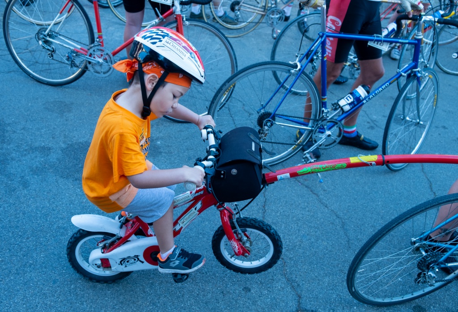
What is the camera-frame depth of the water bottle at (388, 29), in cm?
321.3
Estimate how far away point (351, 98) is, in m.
3.19
